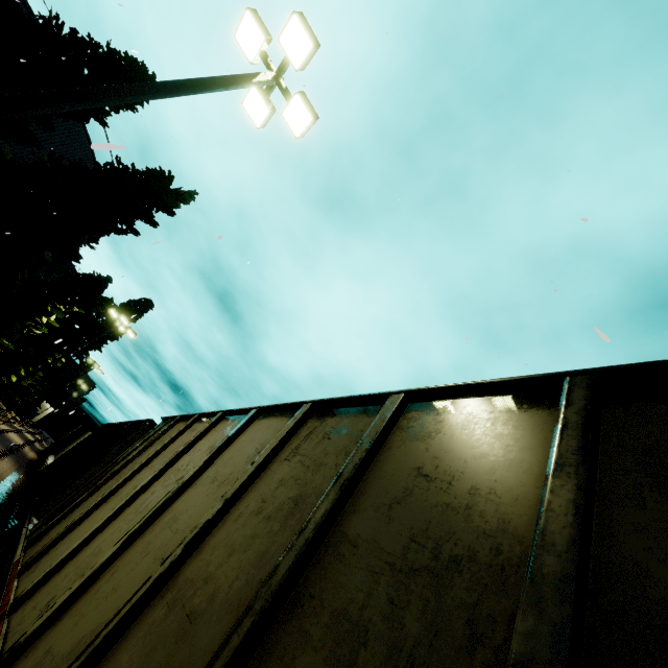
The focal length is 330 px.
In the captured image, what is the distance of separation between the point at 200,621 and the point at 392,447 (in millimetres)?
1396

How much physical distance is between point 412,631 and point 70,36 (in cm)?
1639

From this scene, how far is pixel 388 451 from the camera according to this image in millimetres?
2096

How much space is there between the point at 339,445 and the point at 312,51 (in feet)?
25.3

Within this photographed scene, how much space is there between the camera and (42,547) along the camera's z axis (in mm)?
4398

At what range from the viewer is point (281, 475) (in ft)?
8.55

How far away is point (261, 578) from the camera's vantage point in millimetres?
1795

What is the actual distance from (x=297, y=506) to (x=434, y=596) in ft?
3.64

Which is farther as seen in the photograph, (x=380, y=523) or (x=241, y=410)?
(x=241, y=410)

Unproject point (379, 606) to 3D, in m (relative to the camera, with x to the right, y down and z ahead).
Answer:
(0.18, 1.07, 1.31)

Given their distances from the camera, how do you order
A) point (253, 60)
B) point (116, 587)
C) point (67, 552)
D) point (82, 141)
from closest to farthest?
point (116, 587) → point (67, 552) → point (253, 60) → point (82, 141)

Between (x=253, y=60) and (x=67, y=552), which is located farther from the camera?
(x=253, y=60)

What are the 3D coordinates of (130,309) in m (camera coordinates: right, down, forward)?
(-25.02, -3.02, 41.16)

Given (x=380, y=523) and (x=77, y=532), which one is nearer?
(x=380, y=523)

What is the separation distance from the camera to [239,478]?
279 centimetres

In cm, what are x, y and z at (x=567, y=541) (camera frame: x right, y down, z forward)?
(74, 66, 106)

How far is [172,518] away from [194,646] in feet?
5.32

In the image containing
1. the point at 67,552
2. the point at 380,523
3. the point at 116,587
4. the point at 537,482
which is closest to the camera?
the point at 537,482

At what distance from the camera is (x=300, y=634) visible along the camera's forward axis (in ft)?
4.60

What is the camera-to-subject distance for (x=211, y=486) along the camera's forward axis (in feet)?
10.4

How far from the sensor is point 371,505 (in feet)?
5.88

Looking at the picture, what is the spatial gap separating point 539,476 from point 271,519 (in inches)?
63.7

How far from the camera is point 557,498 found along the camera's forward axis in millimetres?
1190
